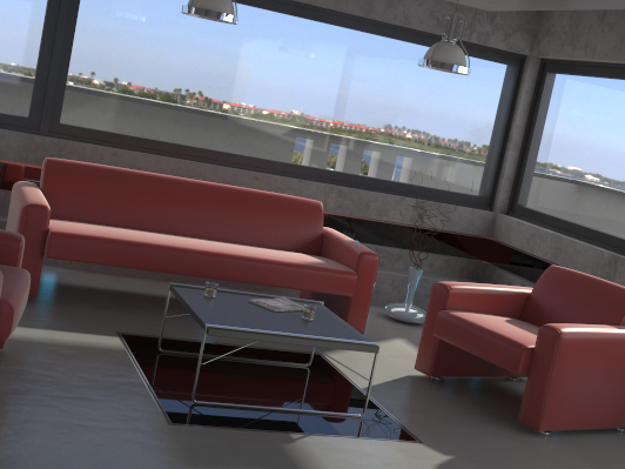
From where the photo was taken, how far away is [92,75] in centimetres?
852

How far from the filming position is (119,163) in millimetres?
8584

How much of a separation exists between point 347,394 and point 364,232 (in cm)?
330

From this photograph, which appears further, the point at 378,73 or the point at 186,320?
the point at 378,73

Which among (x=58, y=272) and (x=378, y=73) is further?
(x=378, y=73)

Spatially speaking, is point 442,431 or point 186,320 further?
point 186,320

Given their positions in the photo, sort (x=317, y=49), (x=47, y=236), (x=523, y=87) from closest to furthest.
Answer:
(x=47, y=236) < (x=317, y=49) < (x=523, y=87)

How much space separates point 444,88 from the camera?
960cm

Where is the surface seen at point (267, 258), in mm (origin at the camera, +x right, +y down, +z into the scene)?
(-322, 167, 7425)

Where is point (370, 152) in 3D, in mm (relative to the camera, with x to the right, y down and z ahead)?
(529, -748, 9472)

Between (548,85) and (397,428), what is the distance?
4.85 m

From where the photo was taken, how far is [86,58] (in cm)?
848

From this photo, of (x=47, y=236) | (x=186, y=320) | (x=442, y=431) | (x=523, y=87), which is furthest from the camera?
(x=523, y=87)

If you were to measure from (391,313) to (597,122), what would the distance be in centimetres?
240

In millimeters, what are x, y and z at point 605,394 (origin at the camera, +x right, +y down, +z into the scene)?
(1807, 985, 6425)

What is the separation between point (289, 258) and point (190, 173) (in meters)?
1.62

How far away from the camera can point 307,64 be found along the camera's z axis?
9113mm

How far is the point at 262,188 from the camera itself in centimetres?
904

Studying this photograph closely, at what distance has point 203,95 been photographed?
349 inches

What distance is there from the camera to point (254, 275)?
7.35m

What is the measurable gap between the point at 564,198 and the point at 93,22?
4.30 m

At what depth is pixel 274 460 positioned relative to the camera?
4.95 meters

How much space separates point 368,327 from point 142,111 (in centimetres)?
261
